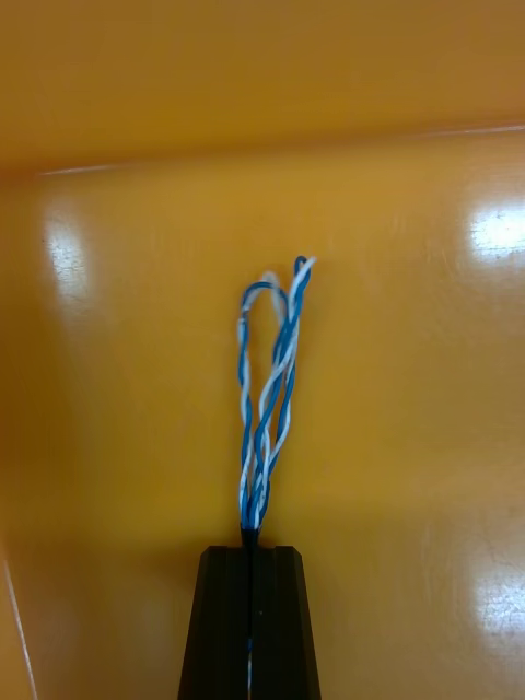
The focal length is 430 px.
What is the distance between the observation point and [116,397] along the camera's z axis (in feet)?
0.320

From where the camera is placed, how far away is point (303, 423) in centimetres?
9.9

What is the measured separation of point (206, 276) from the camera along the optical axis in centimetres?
9.4

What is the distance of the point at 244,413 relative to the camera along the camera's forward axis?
0.098m

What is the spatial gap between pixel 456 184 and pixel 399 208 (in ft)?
0.042

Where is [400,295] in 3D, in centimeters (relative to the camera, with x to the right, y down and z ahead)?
(3.2, -1.2, 9.4)

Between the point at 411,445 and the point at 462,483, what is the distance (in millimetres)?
16

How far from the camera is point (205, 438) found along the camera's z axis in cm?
9.9

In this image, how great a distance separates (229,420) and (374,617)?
0.062 metres

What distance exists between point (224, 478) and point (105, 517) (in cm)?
3.0

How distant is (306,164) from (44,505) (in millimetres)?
98

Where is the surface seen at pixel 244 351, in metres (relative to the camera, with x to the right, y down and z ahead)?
(-0.002, 0.000, 0.095)

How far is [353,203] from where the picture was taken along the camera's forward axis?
0.298 feet

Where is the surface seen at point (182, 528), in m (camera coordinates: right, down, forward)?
(-0.017, 0.043, 0.103)

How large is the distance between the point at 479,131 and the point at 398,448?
0.070 m

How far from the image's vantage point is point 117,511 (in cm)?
10.2

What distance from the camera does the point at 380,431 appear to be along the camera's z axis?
0.099 m

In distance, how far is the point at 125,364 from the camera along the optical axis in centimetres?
9.7
